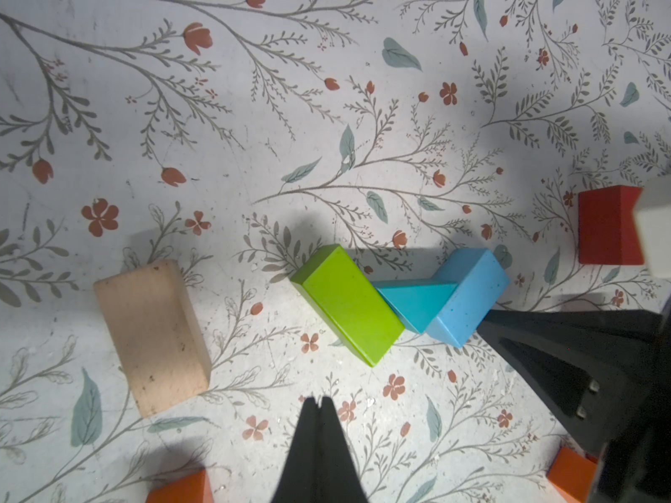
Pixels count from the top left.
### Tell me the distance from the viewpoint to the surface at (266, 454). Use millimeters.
159 mm

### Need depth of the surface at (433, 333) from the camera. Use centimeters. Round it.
19 cm

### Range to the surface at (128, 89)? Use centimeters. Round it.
14 cm

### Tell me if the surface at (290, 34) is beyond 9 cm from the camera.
Yes

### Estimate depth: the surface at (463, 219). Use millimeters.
215 mm

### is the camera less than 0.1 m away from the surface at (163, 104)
No

